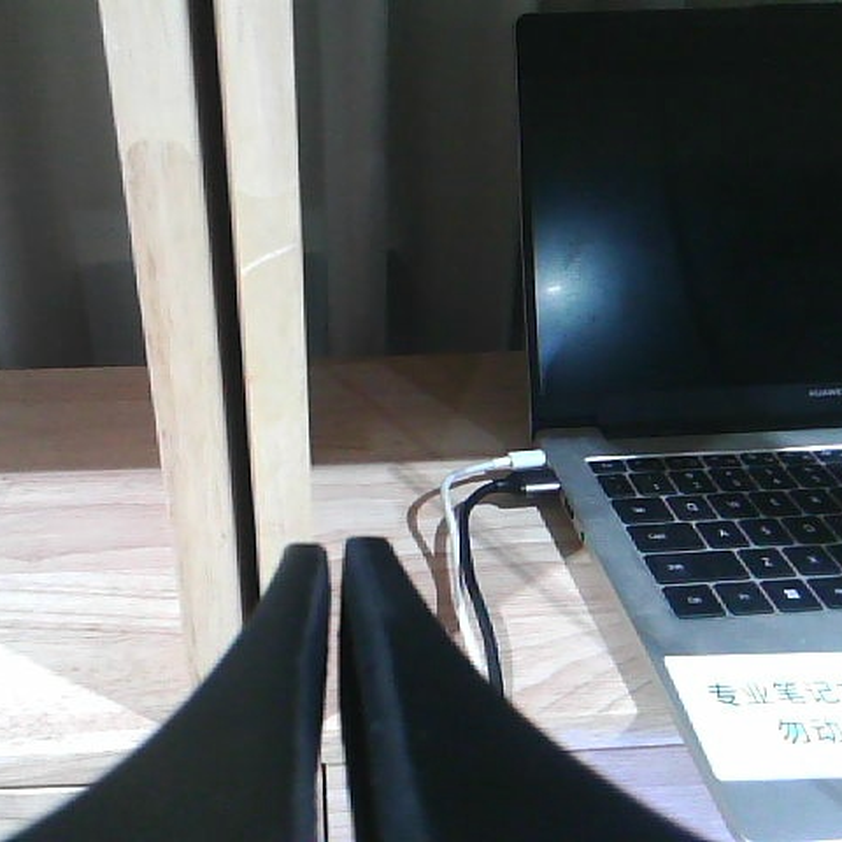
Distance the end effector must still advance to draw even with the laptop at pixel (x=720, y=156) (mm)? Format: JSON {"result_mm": 353}
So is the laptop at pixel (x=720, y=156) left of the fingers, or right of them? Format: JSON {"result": "right"}
